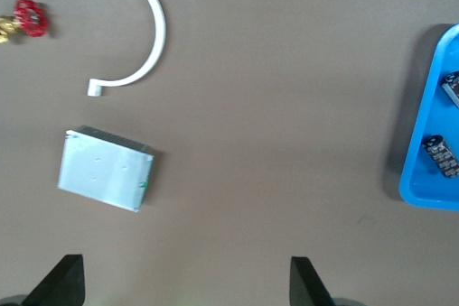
> Is the right half of the image free of the red-handled brass valve?
yes
> Which direction, left or right, would a camera pan that heads away from the perforated metal box seen at (107, 166)?
right
